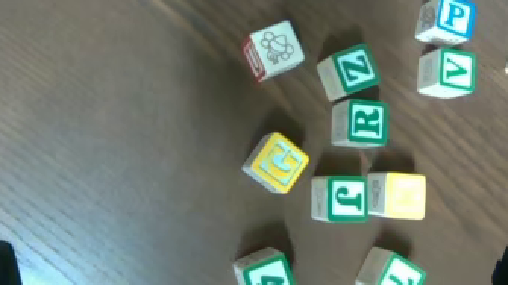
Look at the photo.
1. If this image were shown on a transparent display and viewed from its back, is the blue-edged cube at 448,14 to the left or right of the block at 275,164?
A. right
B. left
B
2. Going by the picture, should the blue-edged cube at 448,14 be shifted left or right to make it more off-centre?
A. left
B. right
B
